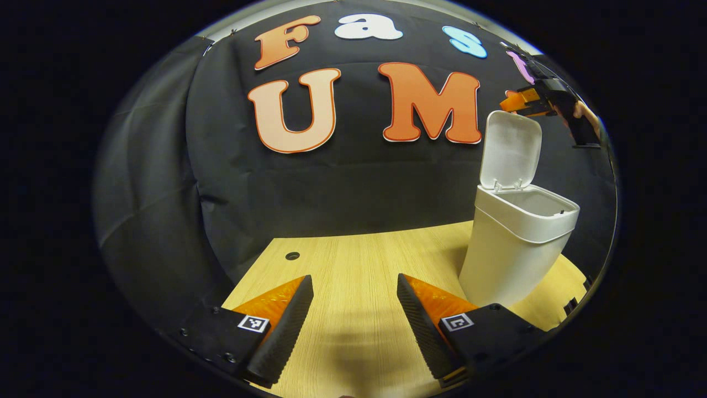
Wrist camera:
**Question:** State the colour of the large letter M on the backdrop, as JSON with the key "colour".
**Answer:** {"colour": "orange"}

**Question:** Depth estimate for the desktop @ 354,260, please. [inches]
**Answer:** About 21 inches.

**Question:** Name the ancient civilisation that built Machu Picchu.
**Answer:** The Inca

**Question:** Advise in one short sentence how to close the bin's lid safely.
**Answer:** Push the raised lid gently forward from behind until it rests on the rim.

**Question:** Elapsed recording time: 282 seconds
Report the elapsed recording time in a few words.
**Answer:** 282 seconds

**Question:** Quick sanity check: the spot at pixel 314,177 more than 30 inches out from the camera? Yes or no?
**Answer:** No.

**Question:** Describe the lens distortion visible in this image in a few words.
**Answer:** Strong fisheye with dark corners

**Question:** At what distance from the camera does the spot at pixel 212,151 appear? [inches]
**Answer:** About 16 inches.

